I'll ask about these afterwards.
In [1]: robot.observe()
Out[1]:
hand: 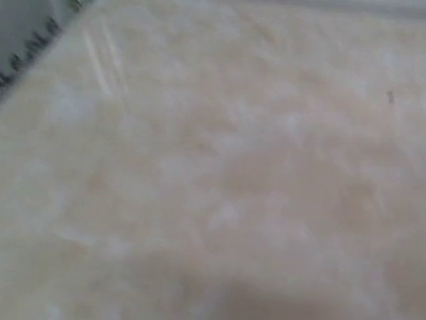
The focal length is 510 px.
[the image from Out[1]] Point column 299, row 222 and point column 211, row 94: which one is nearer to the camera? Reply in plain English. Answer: Going with point column 299, row 222.
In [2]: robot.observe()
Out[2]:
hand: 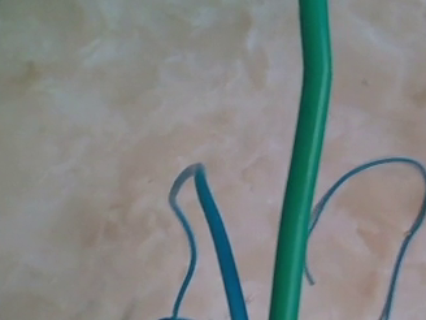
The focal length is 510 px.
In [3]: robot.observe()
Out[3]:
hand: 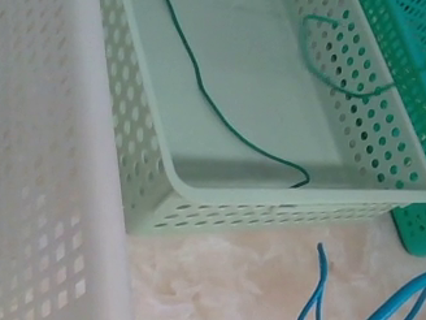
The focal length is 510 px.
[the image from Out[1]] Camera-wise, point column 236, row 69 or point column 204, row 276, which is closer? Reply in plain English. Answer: Point column 204, row 276 is closer to the camera.
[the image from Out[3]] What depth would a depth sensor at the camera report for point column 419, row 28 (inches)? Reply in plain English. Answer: 25.6 inches.
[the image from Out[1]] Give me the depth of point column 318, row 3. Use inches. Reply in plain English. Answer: Somewhere near 16.4 inches.
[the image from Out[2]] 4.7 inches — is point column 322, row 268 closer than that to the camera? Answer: No
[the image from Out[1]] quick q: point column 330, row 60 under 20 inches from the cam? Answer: Yes
